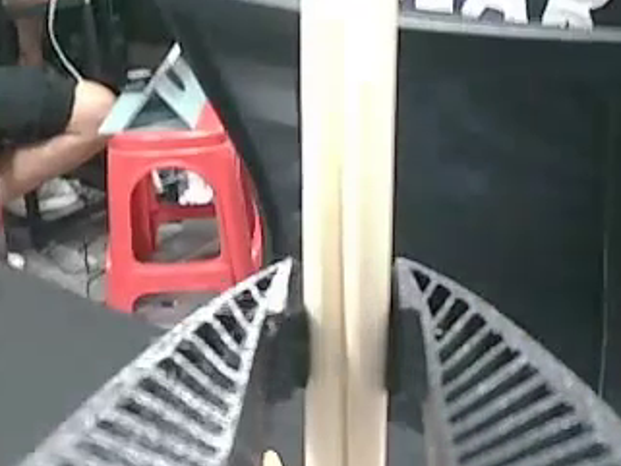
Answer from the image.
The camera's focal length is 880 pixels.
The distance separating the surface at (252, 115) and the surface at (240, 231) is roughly 886 millimetres.
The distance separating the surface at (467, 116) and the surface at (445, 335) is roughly 496 millimetres.
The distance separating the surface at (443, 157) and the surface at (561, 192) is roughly 87 millimetres.
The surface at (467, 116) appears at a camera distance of 592 millimetres.
